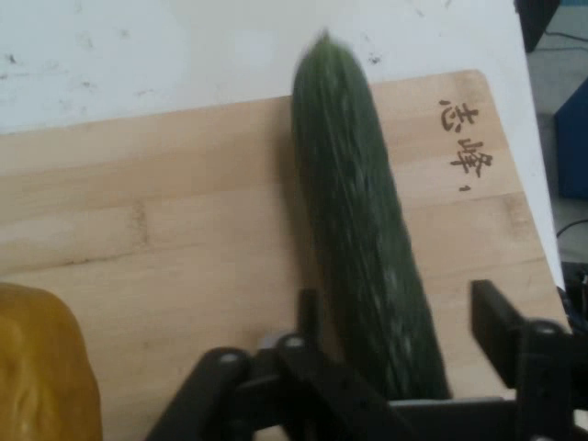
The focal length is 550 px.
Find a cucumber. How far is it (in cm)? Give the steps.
Pixel: (358, 229)
Opposite edges: (312, 235), (402, 211)
Apparent size = sqrt((402 - 312)^2 + (235 - 211)^2) = 93 px
Real size: about 3.7 cm
Distance from the camera = focal length * real size / apparent size = 550 * 3.7 / 93 = 21.9 cm
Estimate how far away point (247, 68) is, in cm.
31.1
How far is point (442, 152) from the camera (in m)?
0.281
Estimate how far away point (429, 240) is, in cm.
26.6
